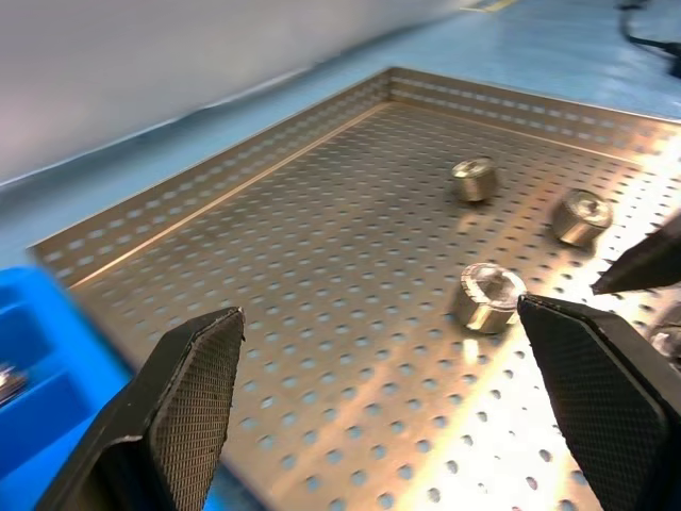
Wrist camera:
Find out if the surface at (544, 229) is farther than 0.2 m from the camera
Yep

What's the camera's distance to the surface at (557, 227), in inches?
Around 12.6 in

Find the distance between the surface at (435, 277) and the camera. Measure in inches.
Around 12.0 in

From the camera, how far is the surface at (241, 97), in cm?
Around 55.3 cm

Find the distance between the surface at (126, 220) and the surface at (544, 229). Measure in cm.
Around 33.6 cm

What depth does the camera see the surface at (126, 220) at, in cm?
Around 32.9 cm

